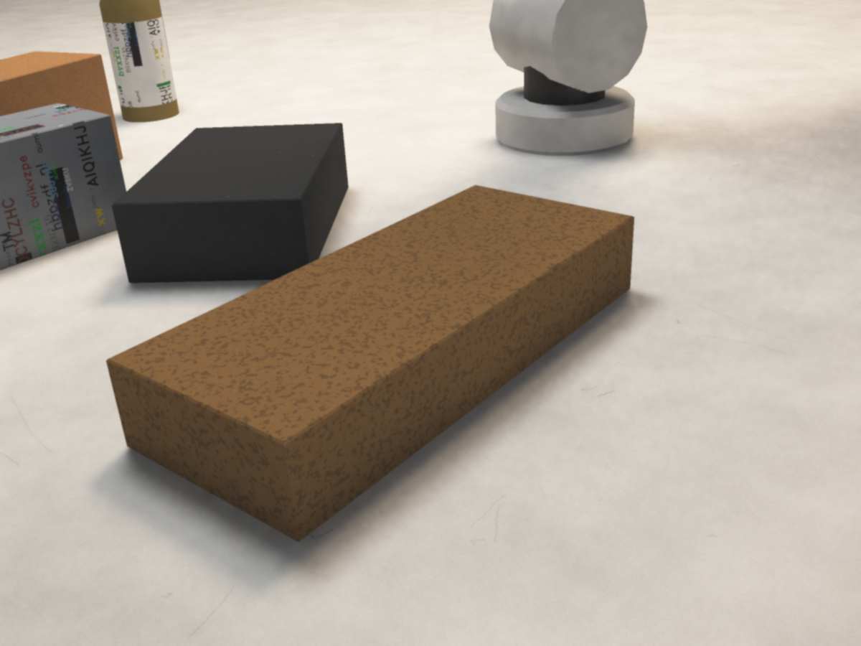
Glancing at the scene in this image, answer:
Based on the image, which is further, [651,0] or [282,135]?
[651,0]

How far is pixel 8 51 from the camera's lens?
1303mm

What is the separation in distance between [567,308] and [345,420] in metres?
0.155

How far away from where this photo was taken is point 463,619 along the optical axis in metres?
0.278

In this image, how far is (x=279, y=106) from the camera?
90.7cm

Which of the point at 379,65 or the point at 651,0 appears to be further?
the point at 651,0

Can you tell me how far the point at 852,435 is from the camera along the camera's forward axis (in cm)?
35.4

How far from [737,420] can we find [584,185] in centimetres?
30.8

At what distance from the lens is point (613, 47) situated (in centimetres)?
68.6

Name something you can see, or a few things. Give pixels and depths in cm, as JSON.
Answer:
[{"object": "box", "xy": [234, 204], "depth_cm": 49.7}]

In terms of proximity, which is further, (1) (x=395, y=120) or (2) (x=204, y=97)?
(2) (x=204, y=97)

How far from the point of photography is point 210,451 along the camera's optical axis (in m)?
0.327

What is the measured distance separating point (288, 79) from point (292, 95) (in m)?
0.085

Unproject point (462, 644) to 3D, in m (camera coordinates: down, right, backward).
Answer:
(0.097, 0.010, -0.269)

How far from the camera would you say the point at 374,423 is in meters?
0.330

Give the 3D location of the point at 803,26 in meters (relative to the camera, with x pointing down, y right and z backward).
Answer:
(-0.387, 0.487, -1.163)

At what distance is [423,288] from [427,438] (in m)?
0.071

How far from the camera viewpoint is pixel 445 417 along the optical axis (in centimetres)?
36.7
